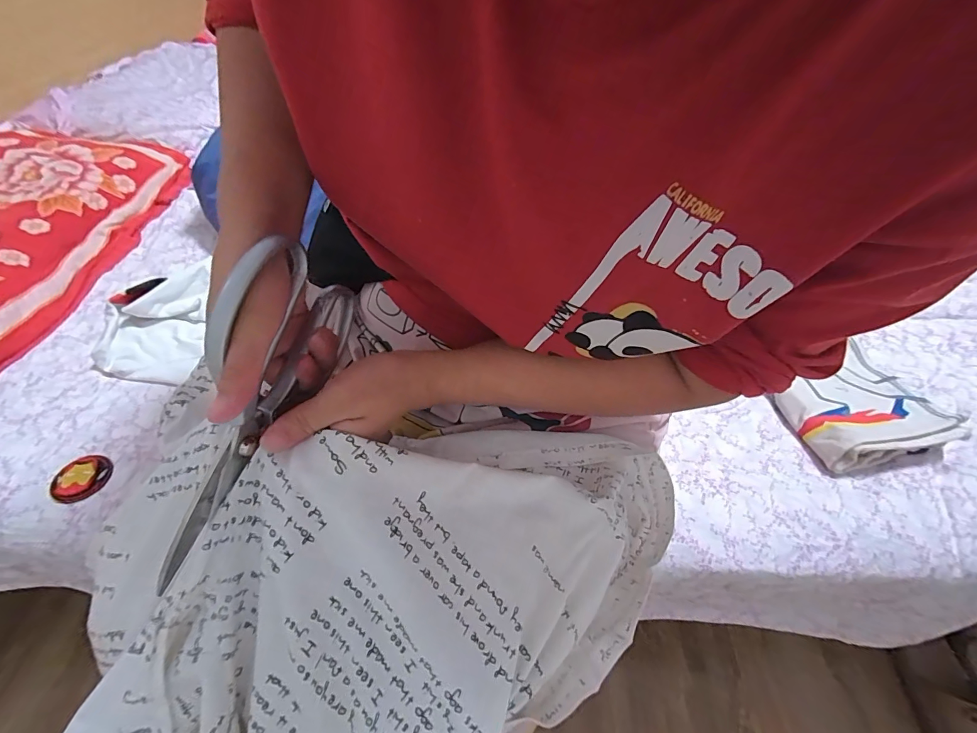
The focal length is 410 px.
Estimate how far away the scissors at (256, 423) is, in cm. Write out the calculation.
Edges: (344, 286), (159, 595)
Real span across the view ≈ 22.6 cm
Span in pixels = √((344 - 159)² + (595 - 286)²) = 360 px
Depth = focal length × real span / span in pixels = 410 × 22.6 / 360 = 25.7 cm
